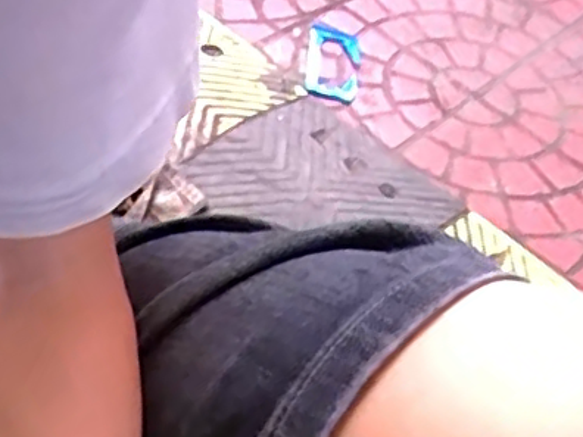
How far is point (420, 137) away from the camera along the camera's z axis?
1.073m

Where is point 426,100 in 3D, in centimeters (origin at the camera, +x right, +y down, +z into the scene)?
(17.6, -15.6, 113.8)

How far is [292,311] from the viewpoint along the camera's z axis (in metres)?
0.266

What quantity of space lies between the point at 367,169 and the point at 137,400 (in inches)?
28.56

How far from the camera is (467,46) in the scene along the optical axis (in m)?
1.206

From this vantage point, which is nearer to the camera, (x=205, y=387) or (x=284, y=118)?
(x=205, y=387)

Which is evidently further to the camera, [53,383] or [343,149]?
[343,149]

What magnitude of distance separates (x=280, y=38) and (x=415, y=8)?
0.736ft

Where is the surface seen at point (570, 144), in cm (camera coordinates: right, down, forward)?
(36.0, -9.5, 114.1)

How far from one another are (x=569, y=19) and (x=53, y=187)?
1.206 meters

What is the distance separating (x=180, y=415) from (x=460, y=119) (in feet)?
3.020

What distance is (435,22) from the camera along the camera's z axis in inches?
48.38

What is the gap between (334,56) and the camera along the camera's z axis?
3.788ft

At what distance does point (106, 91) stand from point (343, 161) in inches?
29.54

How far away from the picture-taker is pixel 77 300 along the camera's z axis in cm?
27.1

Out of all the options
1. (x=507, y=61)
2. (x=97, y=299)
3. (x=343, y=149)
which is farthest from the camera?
(x=507, y=61)

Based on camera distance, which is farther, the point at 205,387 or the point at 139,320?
the point at 139,320

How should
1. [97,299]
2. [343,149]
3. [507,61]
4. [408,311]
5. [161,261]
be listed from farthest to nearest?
[507,61], [343,149], [161,261], [97,299], [408,311]

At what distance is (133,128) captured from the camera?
262mm

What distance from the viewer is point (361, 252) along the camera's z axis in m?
0.288

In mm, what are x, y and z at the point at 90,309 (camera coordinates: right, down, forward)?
(-69, 31, 274)

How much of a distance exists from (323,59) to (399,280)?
915 mm

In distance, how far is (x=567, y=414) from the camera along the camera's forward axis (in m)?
0.220
